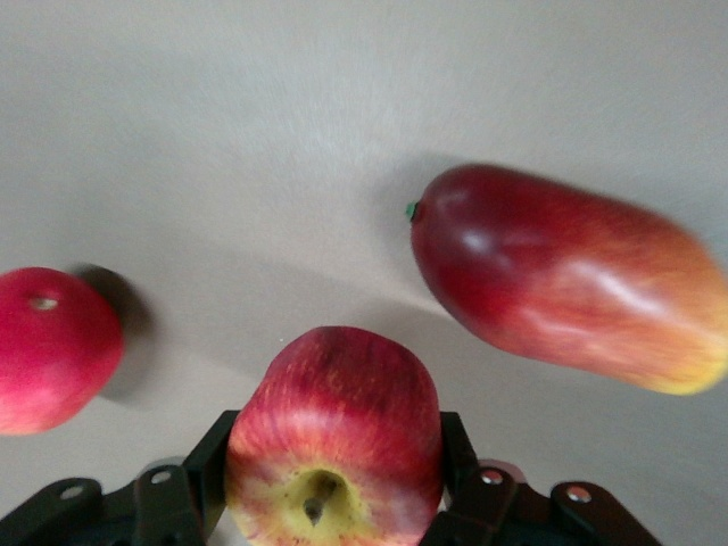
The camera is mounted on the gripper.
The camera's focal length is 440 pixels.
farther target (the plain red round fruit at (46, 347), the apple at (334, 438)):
plain red round fruit
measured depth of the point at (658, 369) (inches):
5.8
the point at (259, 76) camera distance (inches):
7.8
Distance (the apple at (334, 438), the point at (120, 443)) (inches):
8.5
